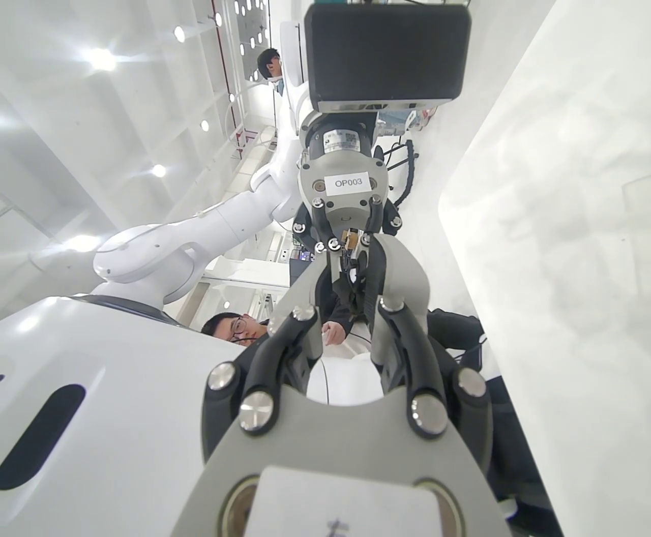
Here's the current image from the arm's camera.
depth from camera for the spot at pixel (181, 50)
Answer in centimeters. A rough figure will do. 416
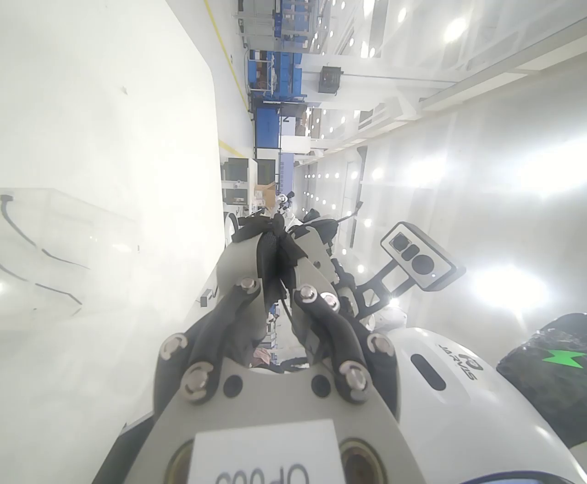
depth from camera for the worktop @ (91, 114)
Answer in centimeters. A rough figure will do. 22
